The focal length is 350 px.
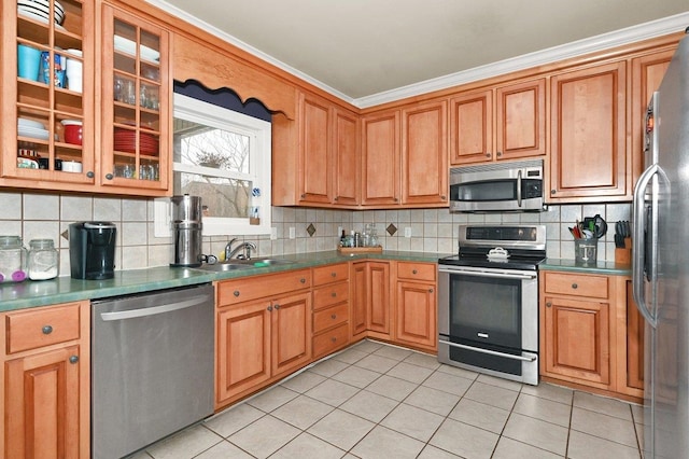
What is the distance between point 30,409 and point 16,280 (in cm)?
66

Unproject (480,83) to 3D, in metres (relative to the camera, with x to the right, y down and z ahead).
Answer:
(1.16, -1.24, 3.00)

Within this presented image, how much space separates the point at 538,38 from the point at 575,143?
81 cm

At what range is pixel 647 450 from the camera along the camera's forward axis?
63.9 inches

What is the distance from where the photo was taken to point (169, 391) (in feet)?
6.02

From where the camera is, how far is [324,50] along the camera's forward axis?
2.66 meters

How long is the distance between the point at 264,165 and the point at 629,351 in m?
3.04

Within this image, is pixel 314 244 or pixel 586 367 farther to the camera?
pixel 314 244

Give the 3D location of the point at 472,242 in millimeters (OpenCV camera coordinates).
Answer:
(1196, 126, 3303)

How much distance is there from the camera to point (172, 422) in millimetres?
1846

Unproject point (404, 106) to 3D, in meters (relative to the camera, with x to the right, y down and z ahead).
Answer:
(0.58, -1.21, 3.45)

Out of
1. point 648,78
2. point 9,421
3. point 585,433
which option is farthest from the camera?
point 648,78

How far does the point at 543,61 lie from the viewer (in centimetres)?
274

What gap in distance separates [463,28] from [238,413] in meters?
2.88

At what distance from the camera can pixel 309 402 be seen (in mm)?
2316

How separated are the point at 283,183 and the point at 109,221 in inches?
53.5

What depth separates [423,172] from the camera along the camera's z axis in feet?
11.0

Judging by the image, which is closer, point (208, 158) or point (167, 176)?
point (167, 176)

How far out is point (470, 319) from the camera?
2816 mm

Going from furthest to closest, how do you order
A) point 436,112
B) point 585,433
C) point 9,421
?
point 436,112
point 585,433
point 9,421

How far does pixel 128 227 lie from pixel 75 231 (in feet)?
1.25

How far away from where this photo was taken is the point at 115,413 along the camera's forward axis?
163 centimetres

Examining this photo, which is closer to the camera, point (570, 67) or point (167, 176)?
point (167, 176)
